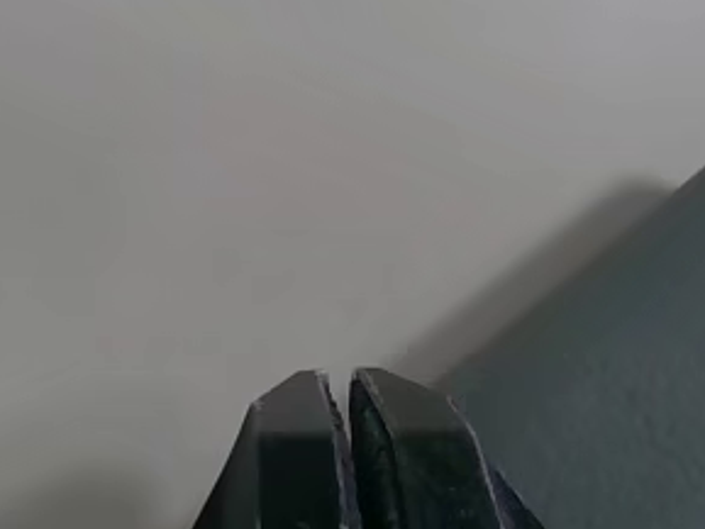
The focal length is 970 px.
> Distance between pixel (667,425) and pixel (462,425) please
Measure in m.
0.043 meters.
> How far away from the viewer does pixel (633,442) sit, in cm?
11.2 centimeters.
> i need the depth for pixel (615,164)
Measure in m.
0.176 meters.
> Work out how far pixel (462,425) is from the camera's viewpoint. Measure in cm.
8.2 centimeters.
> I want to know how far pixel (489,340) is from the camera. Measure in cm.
15.0 centimeters.
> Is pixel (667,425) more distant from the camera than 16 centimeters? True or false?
False.
